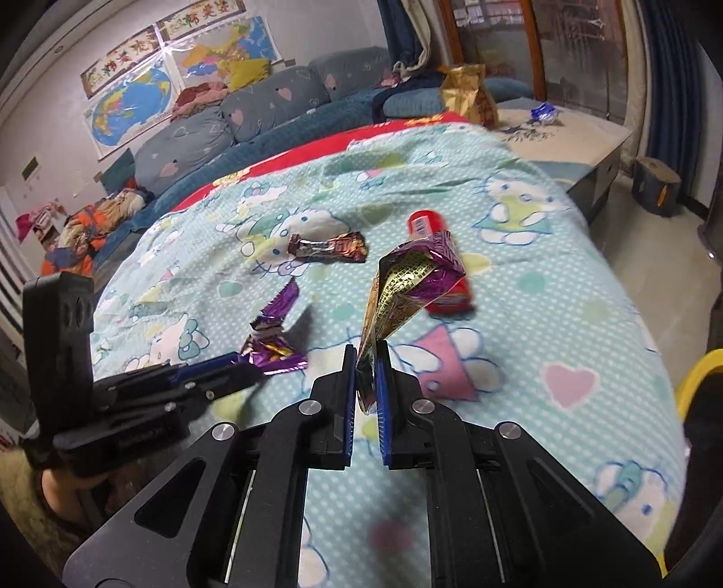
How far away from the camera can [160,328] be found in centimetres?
25.8

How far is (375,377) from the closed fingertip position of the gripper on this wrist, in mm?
28

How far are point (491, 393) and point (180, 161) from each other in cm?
258.0

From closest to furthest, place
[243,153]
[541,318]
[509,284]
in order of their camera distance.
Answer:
[541,318], [509,284], [243,153]

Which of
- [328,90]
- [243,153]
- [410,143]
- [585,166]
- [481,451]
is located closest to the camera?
[481,451]

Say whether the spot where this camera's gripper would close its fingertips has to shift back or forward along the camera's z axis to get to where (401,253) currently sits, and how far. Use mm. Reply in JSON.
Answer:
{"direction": "back", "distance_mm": 24}

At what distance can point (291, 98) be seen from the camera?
2.04 metres

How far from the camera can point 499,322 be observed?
0.16 metres

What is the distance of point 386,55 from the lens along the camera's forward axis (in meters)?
2.18

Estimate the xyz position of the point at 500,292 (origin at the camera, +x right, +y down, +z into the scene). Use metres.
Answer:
(0.096, 0.003, 0.175)

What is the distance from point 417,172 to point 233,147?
220.2 centimetres

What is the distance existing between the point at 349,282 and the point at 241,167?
5.981ft

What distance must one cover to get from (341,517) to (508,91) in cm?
208.1

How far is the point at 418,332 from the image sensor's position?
17.1 centimetres

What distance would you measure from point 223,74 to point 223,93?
24.6 cm

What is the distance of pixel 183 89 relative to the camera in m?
1.72

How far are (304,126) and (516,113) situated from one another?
4.663ft

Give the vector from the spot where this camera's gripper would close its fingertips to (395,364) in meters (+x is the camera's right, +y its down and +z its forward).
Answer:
(0.019, 0.009, 0.031)

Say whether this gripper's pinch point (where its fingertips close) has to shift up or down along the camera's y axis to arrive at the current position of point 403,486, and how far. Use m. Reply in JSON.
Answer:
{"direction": "down", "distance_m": 0.060}

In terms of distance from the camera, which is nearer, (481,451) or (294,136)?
(481,451)

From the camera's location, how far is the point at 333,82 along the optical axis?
2148 millimetres

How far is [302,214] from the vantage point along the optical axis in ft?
0.89

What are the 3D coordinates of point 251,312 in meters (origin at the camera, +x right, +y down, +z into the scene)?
(-0.097, 0.022, 0.235)

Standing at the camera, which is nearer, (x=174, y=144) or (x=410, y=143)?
(x=410, y=143)

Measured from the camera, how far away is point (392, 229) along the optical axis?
25.4 centimetres

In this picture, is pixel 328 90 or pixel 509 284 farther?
pixel 328 90

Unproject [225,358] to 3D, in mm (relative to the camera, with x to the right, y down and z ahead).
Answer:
(-92, 47, 170)
